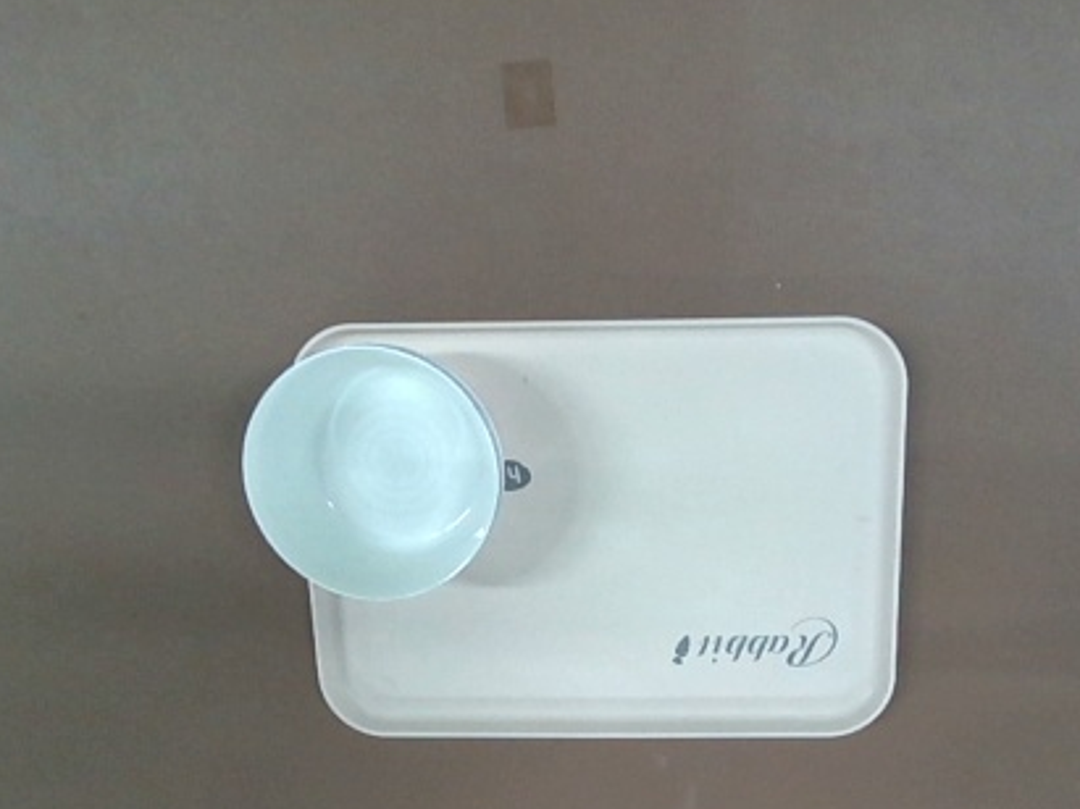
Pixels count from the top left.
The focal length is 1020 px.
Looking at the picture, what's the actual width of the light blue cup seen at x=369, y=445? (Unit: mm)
around 118 mm
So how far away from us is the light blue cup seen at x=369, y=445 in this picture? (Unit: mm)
around 505 mm
